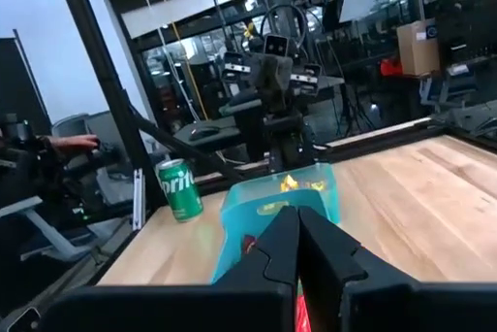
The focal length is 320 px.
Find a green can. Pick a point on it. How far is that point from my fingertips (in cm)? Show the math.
Where the fingertips would meet: at (300, 218), depth ≈ 10.9 cm
Green can: at (179, 187), depth ≈ 63.3 cm
Ahead = object depth - fingertip depth = 63.3 - 10.9 = 52.4 cm
Right of the fingertips ≈ -19.3 cm
Down from the fingertips ≈ 2.8 cm
Distance = √(ahead² + right² + down²) = √(52.4² + (-19.3)² + 2.8²) = 55.9 cm
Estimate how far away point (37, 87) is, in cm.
231.4
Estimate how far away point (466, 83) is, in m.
3.250
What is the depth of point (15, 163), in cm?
69.0
